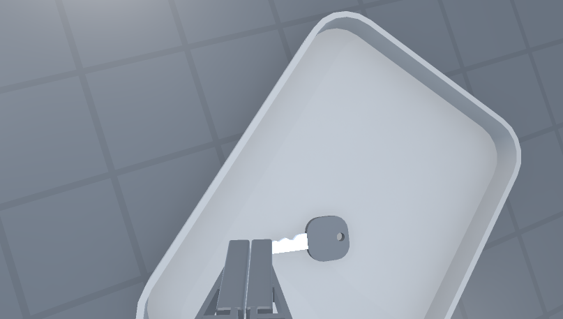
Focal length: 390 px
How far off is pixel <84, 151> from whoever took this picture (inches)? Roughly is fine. 7
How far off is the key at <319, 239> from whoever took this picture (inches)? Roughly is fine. 7
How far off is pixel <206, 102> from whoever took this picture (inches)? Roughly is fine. 7
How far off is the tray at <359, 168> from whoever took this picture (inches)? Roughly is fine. 8
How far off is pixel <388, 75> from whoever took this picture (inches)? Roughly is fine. 8
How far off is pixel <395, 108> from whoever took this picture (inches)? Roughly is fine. 8
